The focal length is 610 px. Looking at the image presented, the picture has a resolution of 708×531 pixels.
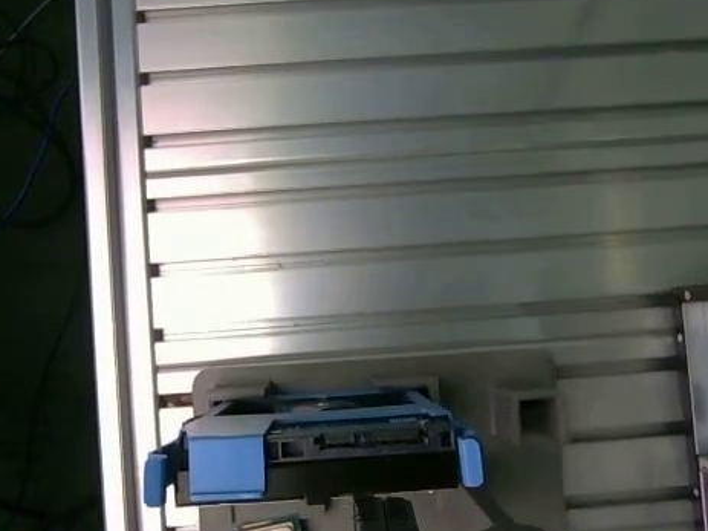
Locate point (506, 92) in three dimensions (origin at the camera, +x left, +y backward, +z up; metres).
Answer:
(-0.096, -0.385, 0.108)

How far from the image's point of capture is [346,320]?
0.370 m

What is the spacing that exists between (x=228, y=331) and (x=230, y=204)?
0.257 ft

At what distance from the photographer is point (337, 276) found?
372mm

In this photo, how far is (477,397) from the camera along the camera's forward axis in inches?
14.28

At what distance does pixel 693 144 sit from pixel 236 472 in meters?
0.347

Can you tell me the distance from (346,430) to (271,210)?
0.624 ft

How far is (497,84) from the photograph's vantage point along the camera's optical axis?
0.386 metres

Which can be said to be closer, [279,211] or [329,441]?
[329,441]

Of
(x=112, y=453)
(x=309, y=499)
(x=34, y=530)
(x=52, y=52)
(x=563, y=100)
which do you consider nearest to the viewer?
(x=309, y=499)

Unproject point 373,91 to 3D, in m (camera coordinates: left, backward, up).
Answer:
(-0.012, -0.382, 0.109)

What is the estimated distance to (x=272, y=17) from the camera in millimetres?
384

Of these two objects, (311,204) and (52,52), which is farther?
(52,52)

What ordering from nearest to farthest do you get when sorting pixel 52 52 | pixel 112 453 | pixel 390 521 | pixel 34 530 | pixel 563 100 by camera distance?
pixel 390 521 < pixel 112 453 < pixel 563 100 < pixel 34 530 < pixel 52 52

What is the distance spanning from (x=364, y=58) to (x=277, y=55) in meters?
0.055

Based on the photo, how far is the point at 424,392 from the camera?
1.065ft

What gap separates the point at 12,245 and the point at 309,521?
1067 millimetres

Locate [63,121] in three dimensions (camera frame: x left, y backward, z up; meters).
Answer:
(0.581, -1.203, 0.287)

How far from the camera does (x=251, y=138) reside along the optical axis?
37.7cm

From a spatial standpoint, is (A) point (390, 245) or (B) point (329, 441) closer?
(B) point (329, 441)

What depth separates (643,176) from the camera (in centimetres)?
38.4

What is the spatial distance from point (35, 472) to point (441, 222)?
110.6cm

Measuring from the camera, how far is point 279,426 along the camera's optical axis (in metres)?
0.227
